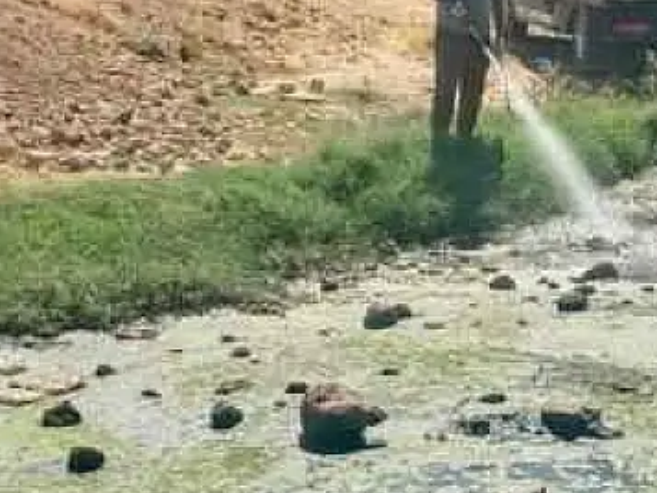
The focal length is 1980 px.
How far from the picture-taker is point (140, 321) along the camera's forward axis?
32.9 feet

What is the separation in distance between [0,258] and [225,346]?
1545 mm

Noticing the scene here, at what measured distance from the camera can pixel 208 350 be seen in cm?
943

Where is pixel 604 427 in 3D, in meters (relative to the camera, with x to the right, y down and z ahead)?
(1.11, 0.73, 7.92)

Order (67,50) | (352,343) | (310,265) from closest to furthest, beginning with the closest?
1. (352,343)
2. (310,265)
3. (67,50)

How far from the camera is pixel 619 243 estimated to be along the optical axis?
39.6 ft

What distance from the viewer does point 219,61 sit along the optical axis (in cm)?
1789

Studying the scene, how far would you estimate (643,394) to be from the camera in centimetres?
847

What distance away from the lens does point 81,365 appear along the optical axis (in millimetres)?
9153

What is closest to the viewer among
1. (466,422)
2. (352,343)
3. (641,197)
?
(466,422)

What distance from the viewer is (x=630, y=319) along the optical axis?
9.95 metres

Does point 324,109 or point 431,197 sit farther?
point 324,109

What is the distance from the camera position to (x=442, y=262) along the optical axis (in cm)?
1165

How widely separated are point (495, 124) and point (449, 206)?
8.88ft

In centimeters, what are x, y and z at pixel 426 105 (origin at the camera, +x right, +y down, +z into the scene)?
(81, -117, 1645)

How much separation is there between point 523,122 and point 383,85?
2.72 m

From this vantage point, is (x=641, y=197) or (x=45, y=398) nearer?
(x=45, y=398)

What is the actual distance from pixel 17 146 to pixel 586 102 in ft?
17.8

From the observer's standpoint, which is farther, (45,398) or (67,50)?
(67,50)

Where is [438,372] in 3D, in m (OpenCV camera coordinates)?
(0.50, 0.57, 8.90)

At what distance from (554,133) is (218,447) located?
7268 mm

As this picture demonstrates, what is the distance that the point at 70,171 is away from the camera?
502 inches

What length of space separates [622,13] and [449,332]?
9.12 metres
